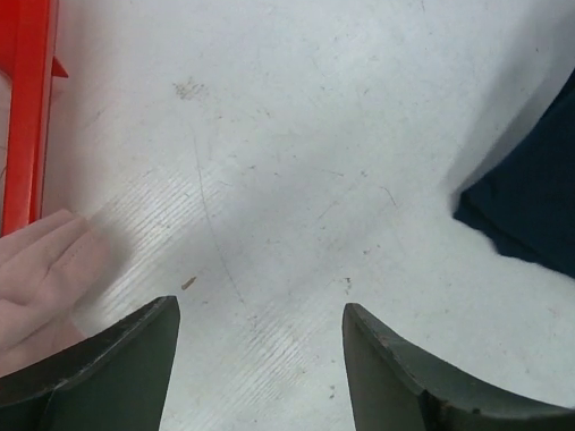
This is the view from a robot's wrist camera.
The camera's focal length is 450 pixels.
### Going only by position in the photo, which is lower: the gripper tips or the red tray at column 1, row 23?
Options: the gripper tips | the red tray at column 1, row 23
the gripper tips

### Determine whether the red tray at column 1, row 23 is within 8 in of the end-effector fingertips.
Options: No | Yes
No

